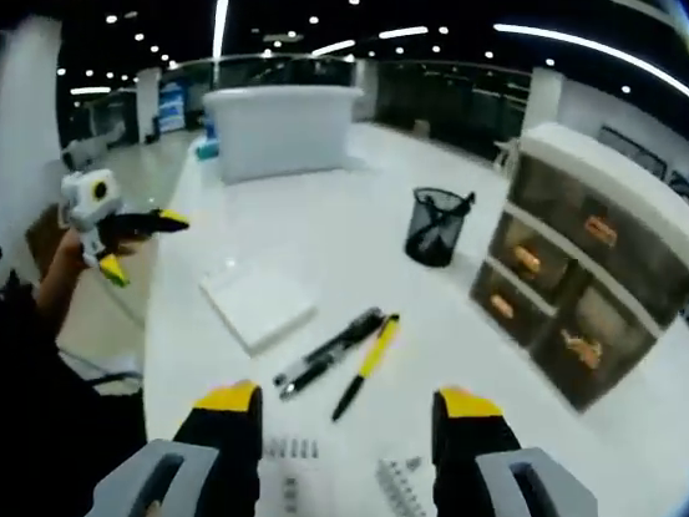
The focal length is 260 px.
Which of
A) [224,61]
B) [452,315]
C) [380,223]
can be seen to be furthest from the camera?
[224,61]

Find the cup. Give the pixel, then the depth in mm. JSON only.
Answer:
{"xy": [436, 226], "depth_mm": 346}

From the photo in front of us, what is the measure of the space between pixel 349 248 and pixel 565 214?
0.30 metres

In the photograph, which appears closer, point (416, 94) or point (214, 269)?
point (214, 269)

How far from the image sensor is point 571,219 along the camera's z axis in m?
0.17

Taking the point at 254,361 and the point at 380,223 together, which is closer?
the point at 254,361

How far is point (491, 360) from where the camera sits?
0.24 m

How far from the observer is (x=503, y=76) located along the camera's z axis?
3.40 m

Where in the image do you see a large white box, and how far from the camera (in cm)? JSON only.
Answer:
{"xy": [282, 128], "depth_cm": 58.4}

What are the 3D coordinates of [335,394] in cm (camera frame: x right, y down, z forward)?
(-0.8, 12.2, 21.5)

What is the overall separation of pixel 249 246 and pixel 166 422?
11.24 inches

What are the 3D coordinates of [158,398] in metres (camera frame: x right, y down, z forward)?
(-0.182, 0.132, 0.182)

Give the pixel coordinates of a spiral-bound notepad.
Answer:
(409,496)

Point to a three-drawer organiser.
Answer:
(583, 297)

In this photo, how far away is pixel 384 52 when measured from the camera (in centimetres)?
429.1

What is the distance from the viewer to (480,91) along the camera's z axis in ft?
12.52

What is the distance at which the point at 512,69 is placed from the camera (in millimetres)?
3209

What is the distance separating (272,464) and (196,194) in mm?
602

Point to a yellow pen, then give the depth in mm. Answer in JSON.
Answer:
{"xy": [369, 361], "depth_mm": 239}

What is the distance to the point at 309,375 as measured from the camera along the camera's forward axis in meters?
0.22

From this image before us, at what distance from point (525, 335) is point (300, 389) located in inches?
9.80

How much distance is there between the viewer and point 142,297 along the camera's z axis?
1.55 meters
